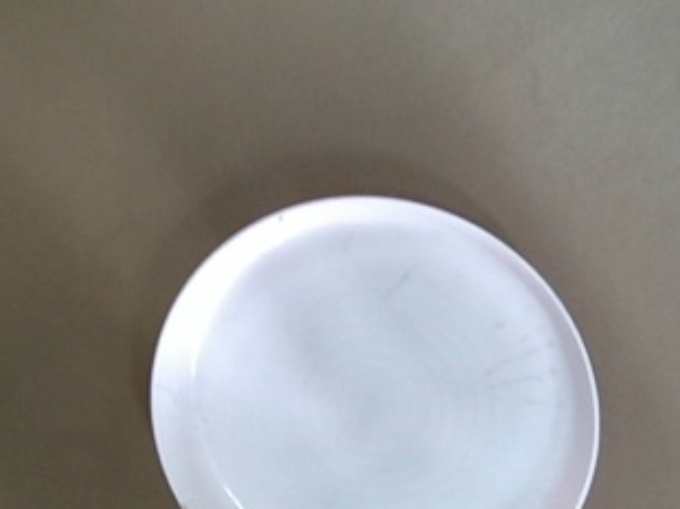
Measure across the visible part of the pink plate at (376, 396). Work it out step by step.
Physical size ≈ 18.5 cm
Opposite edges: (166, 323), (596, 463)
Size in pixels = √((596 - 166)² + (463 - 323)²) = 452 px
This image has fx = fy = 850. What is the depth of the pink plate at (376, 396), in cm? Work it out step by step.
Distance from the camera = focal length × physical size / size in pixels = 850 × 18.5 / 452 = 34.8 cm
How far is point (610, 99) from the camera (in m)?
0.325
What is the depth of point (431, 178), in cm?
34.2
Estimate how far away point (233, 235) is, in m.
0.359
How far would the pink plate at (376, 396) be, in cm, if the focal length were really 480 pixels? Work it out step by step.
Distance from the camera = focal length × physical size / size in pixels = 480 × 18.5 / 452 = 19.6 cm
